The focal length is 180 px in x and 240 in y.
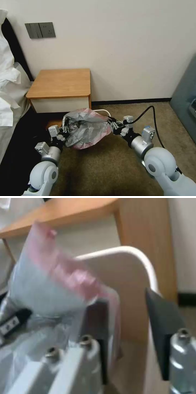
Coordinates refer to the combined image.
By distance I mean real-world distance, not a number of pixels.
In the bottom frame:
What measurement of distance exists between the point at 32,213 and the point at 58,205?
0.149 metres

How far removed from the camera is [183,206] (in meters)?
0.528

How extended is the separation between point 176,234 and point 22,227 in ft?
1.566

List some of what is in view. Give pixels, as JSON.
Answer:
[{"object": "trash can", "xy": [122, 270]}]

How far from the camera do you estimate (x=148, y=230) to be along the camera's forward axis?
0.404 metres

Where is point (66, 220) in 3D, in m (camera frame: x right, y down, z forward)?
(-0.059, -0.106, 0.331)

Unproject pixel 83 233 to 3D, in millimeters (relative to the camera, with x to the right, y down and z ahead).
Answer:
(-27, -93, 350)

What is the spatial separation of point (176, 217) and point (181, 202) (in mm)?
38

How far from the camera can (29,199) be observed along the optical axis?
67.2 centimetres

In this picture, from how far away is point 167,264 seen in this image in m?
0.556

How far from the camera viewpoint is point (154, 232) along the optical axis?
1.447ft

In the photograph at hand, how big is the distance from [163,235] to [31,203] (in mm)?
498

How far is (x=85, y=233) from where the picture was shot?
347 mm

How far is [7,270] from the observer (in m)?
0.596

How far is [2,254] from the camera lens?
0.573 m

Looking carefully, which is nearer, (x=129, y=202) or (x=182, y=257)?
(x=129, y=202)
